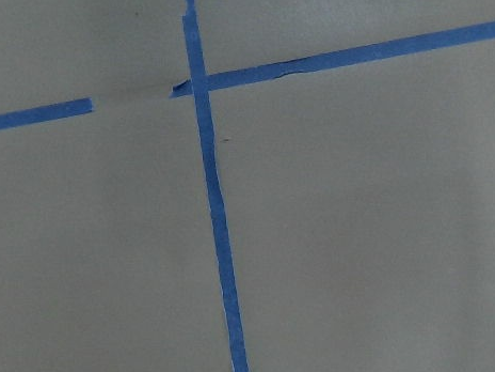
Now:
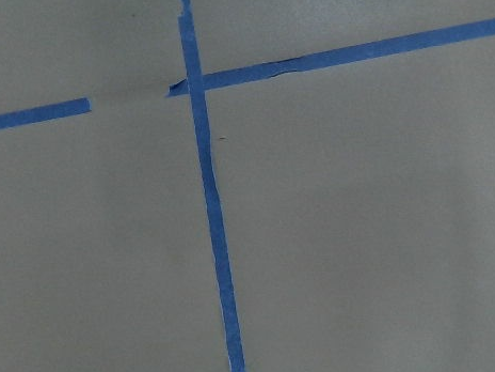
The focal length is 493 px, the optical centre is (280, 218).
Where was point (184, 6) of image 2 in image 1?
[187, 6]
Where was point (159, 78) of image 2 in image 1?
[162, 78]
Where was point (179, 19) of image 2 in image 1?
[183, 19]
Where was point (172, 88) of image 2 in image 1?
[175, 88]
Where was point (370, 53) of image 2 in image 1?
[378, 55]
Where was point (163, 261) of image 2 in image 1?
[166, 264]
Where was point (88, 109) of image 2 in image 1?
[90, 109]
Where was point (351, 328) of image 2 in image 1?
[356, 334]
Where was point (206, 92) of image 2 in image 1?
[210, 93]
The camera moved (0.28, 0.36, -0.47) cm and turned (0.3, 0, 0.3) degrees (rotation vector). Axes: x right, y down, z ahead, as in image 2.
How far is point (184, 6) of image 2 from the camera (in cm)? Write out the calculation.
In image 1: (187, 6)
Lens distortion: small
Corrected for the turn = (187, 6) rotated by (-0.3, 0, -0.3) degrees = (186, 10)
Disparity in y = 10 - 6 = 4 px, too small to triangulate
Estimated depth ≈ 31.7 cm
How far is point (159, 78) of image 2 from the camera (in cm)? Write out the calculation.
In image 1: (162, 78)
Lens distortion: small
Corrected for the turn = (162, 78) rotated by (-0.3, 0, -0.3) degrees = (161, 81)
Disparity in y = 81 - 78 = 3 px, too small to triangulate
Estimated depth ≈ 31.9 cm
